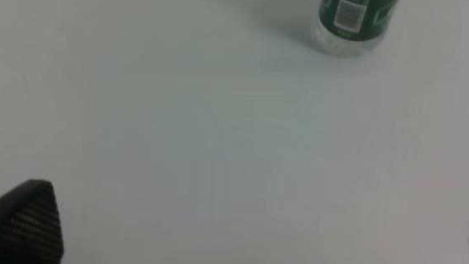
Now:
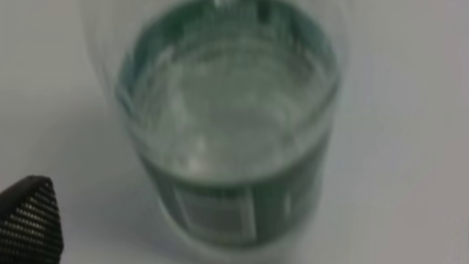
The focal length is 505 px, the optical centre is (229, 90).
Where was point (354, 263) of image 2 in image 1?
[391, 74]
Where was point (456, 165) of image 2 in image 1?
[446, 53]
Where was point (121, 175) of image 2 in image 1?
[302, 27]
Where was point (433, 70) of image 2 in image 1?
[452, 17]
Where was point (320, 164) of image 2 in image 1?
[387, 41]
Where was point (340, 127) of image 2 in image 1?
[400, 30]
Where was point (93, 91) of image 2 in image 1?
out of view
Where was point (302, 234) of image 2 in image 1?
[373, 62]
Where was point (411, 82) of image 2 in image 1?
[439, 20]
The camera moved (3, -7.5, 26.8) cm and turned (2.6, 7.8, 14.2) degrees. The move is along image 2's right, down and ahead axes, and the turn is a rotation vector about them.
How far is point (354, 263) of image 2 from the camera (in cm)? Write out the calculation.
In image 1: (391, 74)
Lens distortion: small
With the camera's turn undone = (391, 74) rotated by (-2.6, -7.8, -14.2) degrees = (313, 67)
Shift in y = 67 - 263 = -196 px
Pixels from centre = 67 - 90 = -23 px
Depth = (focal length * move down - pixels from centre * move ahead) / shift = (505 * (-7.5) - (-23) * 26.8) / (-196) = (-3787.5 - (-616.4)) / (-196) = -3171.1 / (-196) = 16.2 cm
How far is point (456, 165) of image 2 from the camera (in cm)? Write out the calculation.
In image 1: (446, 53)
Lens distortion: small
With the camera's turn undone = (446, 53) rotated by (-2.6, -7.8, -14.2) degrees = (357, 36)
Shift in y = 36 - 165 = -129 px
Pixels from centre = 36 - 90 = -54 px
Depth = (focal length * move down - pixels from centre * move ahead) / shift = (505 * (-7.5) - (-54) * 26.8) / (-129) = (-3787.5 - (-1447.2)) / (-129) = -2340.3 / (-129) = 18.1 cm
